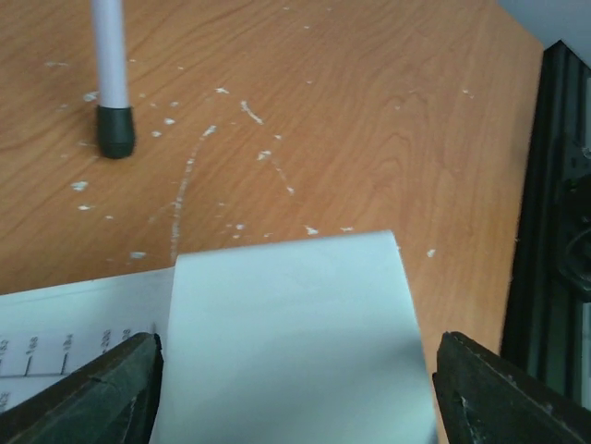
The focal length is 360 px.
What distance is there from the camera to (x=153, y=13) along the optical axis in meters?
0.243

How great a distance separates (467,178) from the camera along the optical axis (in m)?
0.322

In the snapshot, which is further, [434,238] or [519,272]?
[519,272]

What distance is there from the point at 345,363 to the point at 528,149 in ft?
1.330

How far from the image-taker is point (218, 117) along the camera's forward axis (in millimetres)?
234

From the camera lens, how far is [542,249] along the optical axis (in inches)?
12.62

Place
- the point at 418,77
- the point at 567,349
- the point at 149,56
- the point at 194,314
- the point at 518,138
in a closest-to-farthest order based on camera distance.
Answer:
the point at 194,314, the point at 149,56, the point at 567,349, the point at 418,77, the point at 518,138

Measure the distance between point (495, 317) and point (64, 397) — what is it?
0.293m

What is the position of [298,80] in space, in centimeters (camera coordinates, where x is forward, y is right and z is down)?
(27.7, 0.5, -11.0)

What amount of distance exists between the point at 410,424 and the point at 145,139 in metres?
0.192

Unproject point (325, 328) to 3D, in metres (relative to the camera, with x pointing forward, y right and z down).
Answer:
(0.095, 0.009, 0.028)

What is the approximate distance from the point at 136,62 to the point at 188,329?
0.641 ft

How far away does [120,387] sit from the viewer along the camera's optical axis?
7.4 cm

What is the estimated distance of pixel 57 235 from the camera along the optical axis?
6.76 inches

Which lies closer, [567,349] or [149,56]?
[149,56]

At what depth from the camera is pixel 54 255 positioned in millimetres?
168

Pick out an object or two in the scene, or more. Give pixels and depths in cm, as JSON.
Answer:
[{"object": "black frame rail", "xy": [555, 231], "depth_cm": 32.9}]

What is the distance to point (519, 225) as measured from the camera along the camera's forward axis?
33.3 centimetres
